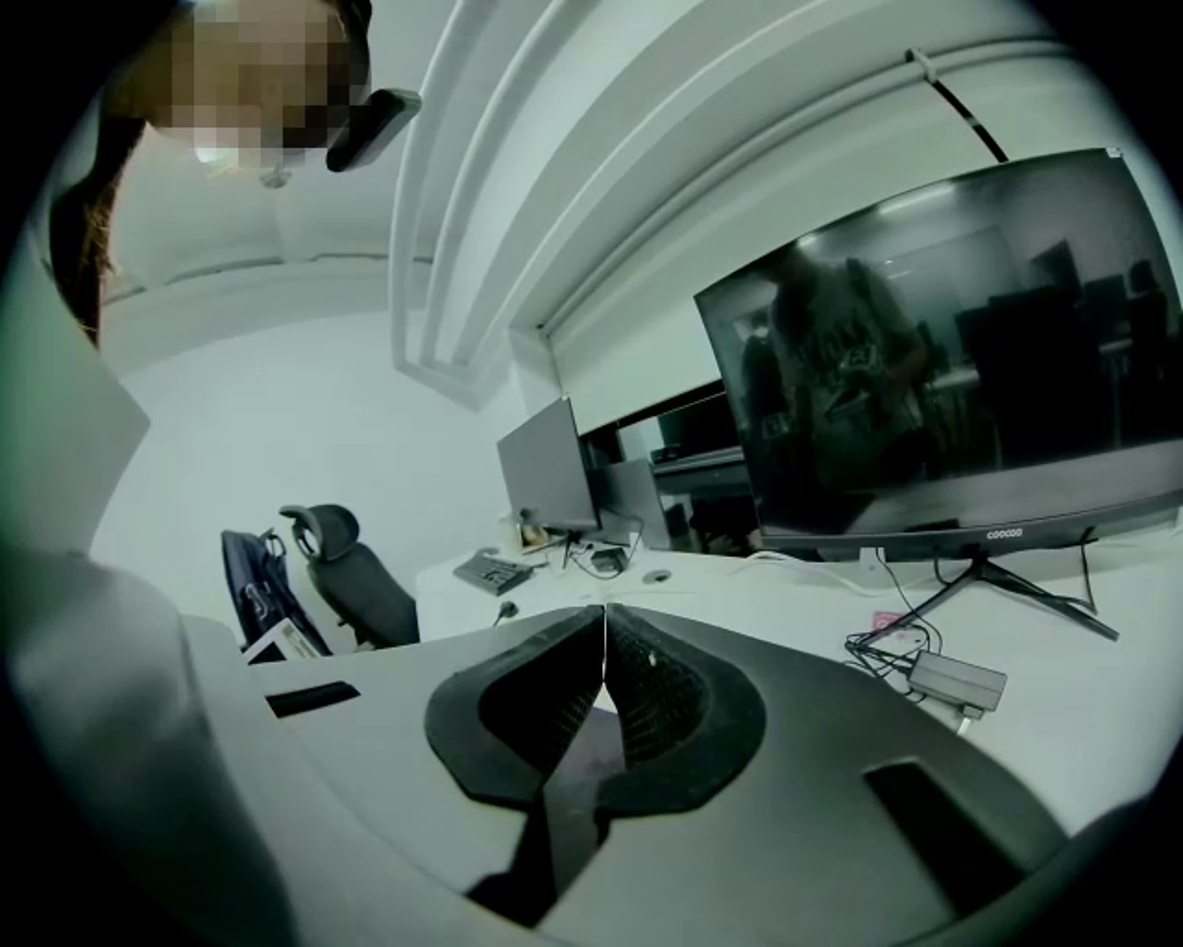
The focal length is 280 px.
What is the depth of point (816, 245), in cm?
20.0
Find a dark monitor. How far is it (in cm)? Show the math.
Location: (544, 472)
Endpoints: (532, 418), (559, 530)
Size in the image = √((559 - 532)² + (530 - 418)²) = 115 px
Actual size ≈ 35.4 cm
Distance from the camera = focal length × actual size / size in the image = 280 × 35.4 / 115 = 86.2 cm
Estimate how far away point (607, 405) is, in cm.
110.6
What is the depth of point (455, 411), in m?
1.695
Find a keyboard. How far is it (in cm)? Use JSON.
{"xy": [490, 574], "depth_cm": 78.3}
